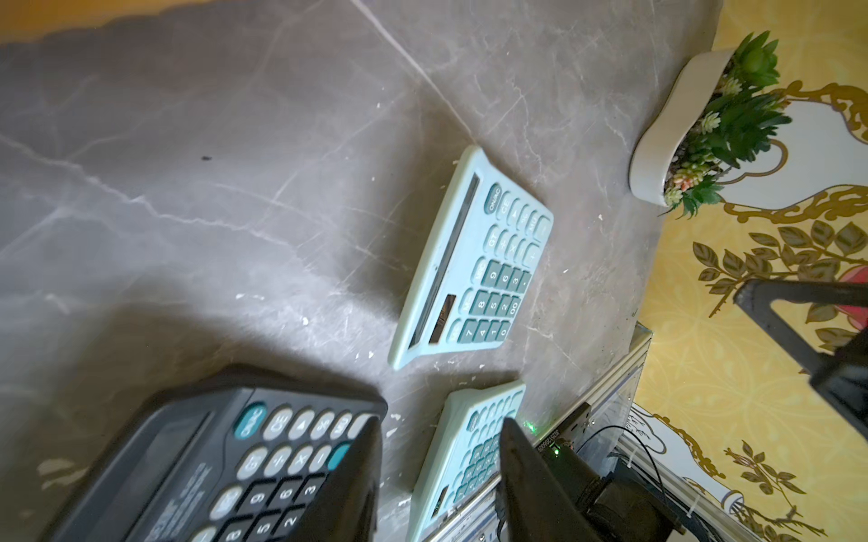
Query: A vertical line starts at the photo's centre and slides sideways. To cross the black calculator @ (x=215, y=469) before reaching a side edge, which way should it slide, left or right?
Result: Left
Query: To nest the black calculator @ (x=215, y=469) onto the blue calculator @ (x=492, y=224), which horizontal direction must the black calculator @ (x=215, y=469) move as the camera sees it: right or left?
Result: Right
Query: Suppose the gripper picks items starting from the bottom of the frame and working up. Which of the blue calculator @ (x=492, y=224) or the black calculator @ (x=215, y=469) does it pick first?
Result: The black calculator
